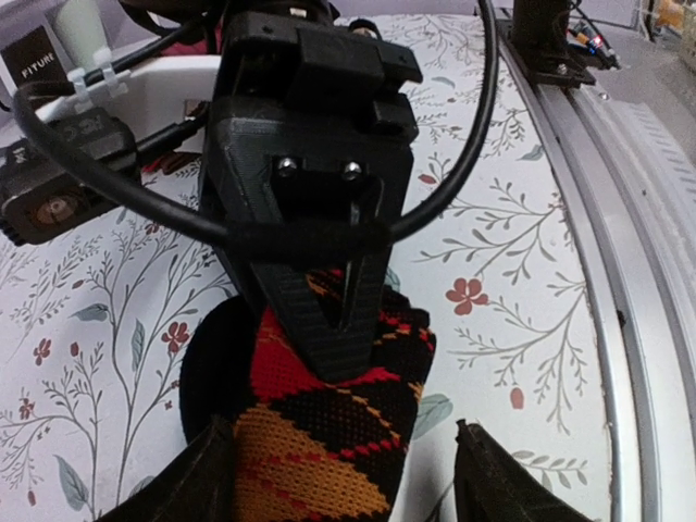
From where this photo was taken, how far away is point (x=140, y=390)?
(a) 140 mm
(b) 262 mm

a

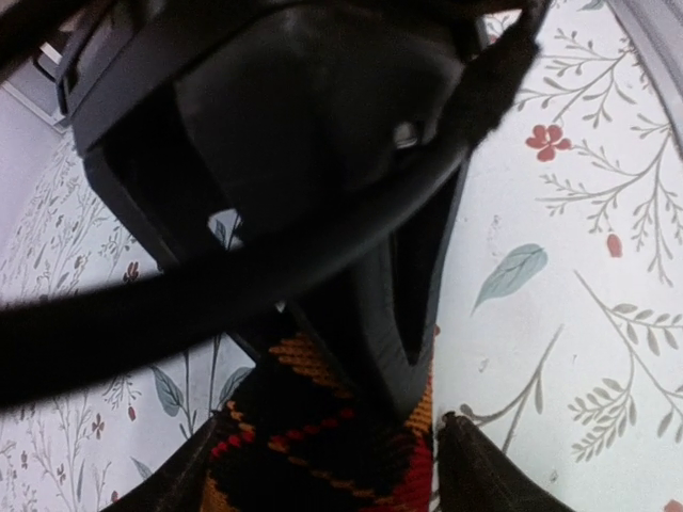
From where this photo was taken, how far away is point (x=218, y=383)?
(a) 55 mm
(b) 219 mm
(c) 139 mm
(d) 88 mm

c

